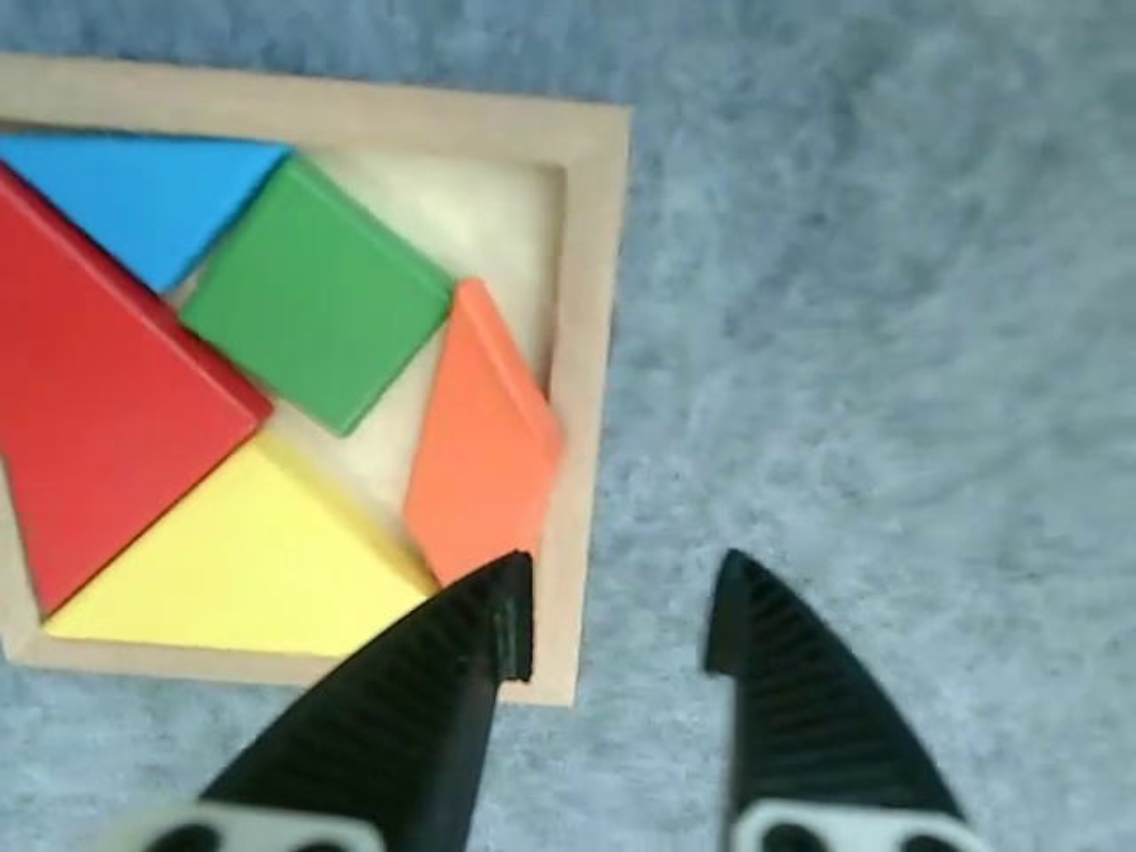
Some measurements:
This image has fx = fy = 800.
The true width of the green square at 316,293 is 4 cm.
